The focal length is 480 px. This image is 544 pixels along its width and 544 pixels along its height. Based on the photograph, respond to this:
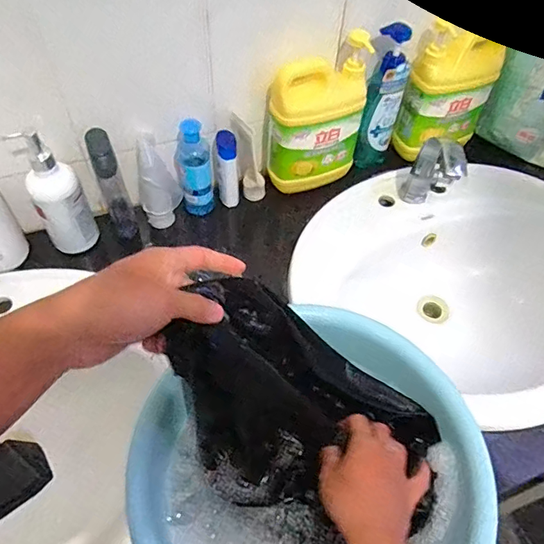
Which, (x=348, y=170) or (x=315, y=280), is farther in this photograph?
(x=348, y=170)

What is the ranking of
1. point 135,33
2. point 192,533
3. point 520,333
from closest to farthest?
point 192,533 → point 135,33 → point 520,333

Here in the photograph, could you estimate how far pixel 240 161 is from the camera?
794mm

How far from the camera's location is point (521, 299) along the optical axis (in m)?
0.765

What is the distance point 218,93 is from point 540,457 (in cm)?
64.8

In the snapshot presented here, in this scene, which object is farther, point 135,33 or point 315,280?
point 315,280

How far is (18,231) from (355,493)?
1.959 feet

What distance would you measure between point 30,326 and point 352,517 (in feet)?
0.953

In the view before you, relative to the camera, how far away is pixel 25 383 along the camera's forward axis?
0.292 metres

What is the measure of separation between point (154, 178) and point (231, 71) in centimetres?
18.7

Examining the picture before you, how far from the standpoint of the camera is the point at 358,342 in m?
0.534

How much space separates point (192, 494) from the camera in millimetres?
486

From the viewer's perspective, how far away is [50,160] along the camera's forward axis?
0.625 metres

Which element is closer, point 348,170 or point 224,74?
point 224,74

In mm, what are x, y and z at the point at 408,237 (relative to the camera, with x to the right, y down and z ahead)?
(224, -57, 778)

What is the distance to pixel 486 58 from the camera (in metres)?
0.736

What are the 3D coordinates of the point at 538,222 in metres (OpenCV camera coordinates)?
(0.433, -0.080, 0.772)

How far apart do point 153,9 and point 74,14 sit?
0.092 m

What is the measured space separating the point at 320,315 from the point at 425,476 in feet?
0.625

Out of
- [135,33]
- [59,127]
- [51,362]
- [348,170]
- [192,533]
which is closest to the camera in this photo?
[51,362]

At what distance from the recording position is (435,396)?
50.4 centimetres

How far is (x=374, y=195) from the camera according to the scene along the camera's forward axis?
31.67 inches

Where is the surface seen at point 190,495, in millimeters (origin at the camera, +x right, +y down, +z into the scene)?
(-83, 228, 485)
